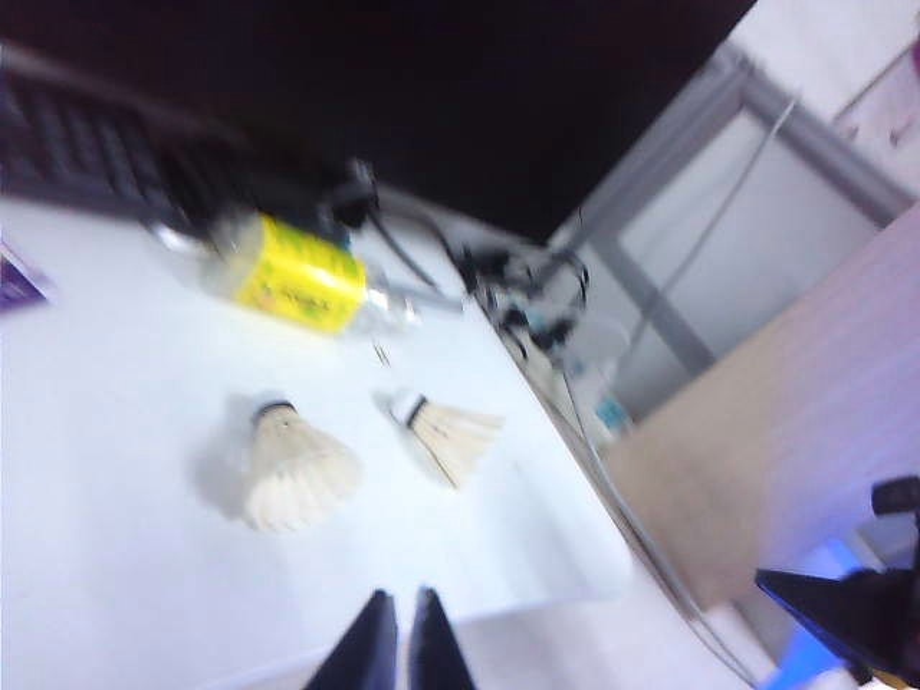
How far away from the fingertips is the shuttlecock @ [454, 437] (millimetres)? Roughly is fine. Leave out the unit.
394

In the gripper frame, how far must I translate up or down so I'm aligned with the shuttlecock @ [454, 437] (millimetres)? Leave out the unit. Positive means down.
217

